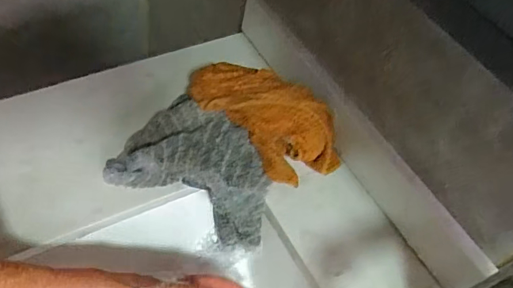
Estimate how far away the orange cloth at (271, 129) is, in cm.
44.6
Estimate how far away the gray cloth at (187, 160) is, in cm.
47.8
